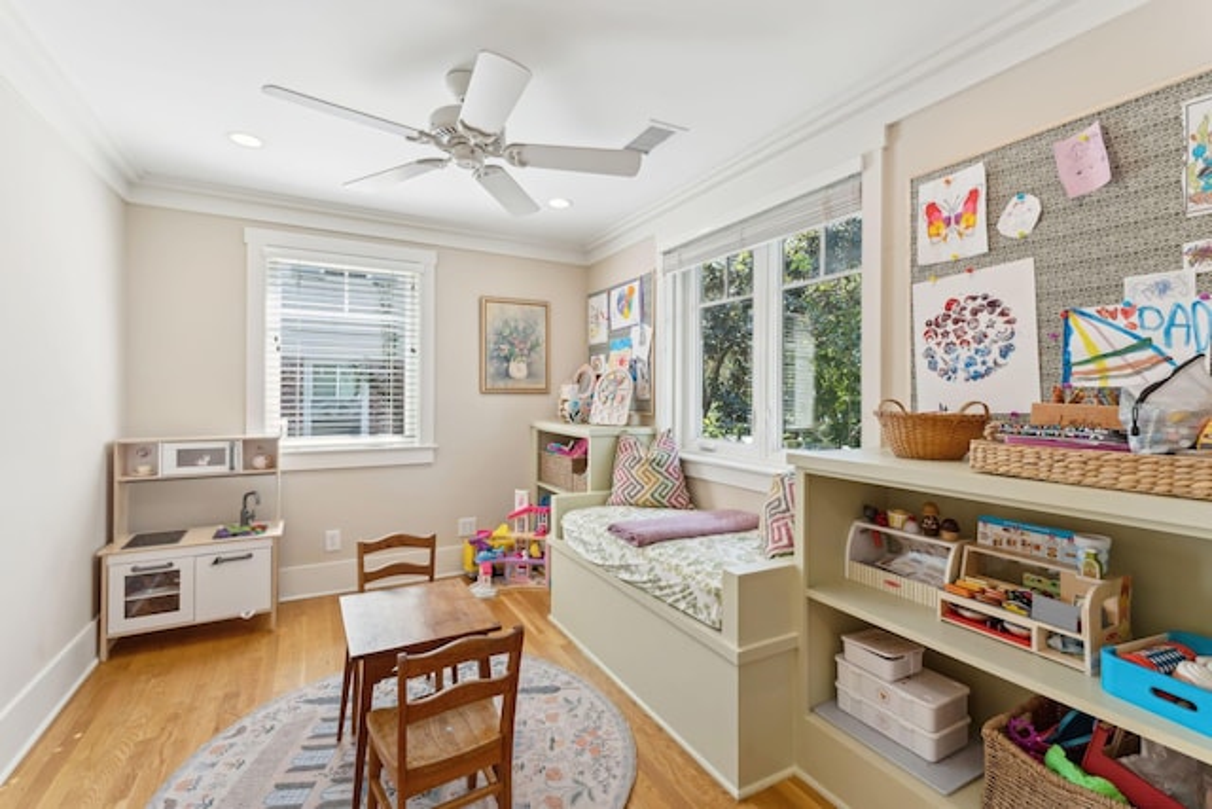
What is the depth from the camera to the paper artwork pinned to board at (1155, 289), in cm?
143.2
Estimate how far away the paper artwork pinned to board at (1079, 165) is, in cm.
157.2
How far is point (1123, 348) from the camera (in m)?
1.51
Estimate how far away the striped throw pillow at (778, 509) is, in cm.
217.3
